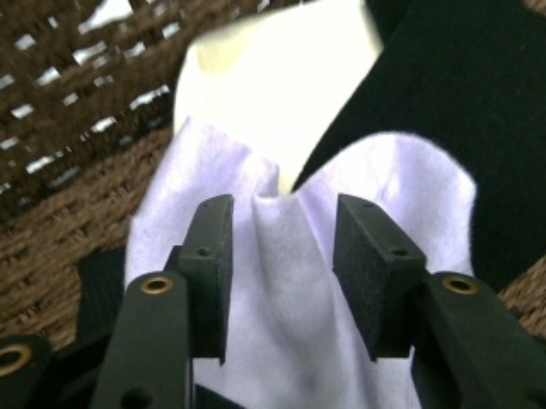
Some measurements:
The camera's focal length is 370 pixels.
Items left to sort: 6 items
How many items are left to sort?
There are 6 items left to sort.

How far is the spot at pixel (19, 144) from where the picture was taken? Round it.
13 centimeters

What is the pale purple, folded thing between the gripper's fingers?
It is a piece of soft cloth.

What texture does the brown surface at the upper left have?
Woven, with small gaps

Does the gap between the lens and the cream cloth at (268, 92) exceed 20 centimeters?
no

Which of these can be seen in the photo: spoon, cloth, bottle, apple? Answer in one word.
Cloth

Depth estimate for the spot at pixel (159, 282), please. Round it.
7 centimeters

